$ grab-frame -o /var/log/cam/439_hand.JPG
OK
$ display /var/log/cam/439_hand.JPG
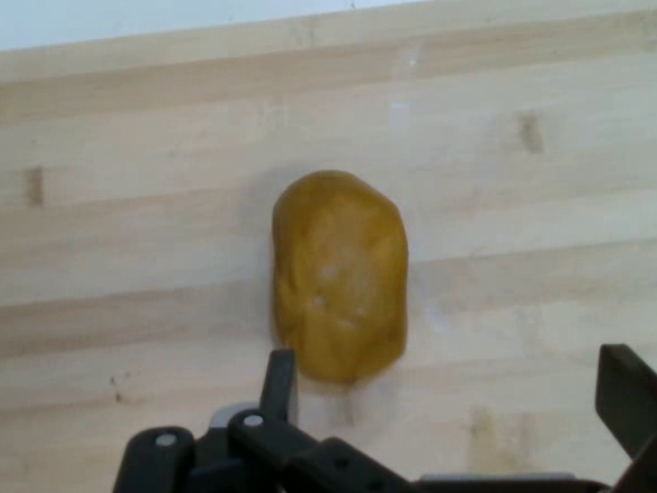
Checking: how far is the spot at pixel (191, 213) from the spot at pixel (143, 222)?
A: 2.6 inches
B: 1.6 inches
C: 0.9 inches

C: 0.9 inches

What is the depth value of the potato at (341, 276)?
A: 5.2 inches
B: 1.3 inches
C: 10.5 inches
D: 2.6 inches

C: 10.5 inches

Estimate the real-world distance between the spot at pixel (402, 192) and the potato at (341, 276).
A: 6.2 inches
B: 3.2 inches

B: 3.2 inches

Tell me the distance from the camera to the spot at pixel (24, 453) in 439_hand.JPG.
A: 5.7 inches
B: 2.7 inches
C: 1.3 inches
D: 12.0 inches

D: 12.0 inches

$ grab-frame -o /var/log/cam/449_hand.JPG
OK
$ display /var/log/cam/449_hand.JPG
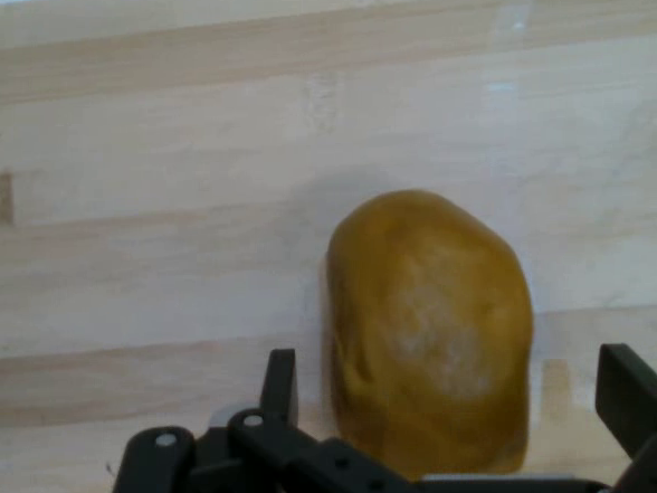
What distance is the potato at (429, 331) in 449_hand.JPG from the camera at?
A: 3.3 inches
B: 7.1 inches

B: 7.1 inches

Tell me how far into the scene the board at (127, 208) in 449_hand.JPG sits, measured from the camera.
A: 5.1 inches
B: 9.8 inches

B: 9.8 inches

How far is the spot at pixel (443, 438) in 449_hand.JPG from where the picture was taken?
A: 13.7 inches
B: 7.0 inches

B: 7.0 inches

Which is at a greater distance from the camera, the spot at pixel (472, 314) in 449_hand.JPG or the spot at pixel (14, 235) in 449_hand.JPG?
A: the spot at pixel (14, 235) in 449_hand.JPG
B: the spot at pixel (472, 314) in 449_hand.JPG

A: the spot at pixel (14, 235) in 449_hand.JPG

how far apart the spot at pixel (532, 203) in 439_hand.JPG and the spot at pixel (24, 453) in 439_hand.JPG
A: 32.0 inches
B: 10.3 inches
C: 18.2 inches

B: 10.3 inches

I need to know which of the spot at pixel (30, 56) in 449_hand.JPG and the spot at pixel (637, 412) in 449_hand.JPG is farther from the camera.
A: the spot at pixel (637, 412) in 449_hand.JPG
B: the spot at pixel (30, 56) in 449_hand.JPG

B: the spot at pixel (30, 56) in 449_hand.JPG

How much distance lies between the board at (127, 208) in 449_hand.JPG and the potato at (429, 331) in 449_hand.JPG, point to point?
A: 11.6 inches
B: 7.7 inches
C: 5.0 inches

C: 5.0 inches

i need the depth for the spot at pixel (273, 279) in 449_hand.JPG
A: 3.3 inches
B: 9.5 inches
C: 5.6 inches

B: 9.5 inches

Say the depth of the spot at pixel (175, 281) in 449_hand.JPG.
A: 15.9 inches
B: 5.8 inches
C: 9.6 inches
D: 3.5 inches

C: 9.6 inches

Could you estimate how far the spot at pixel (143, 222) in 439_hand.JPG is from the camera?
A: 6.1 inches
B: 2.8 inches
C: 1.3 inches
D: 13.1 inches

D: 13.1 inches

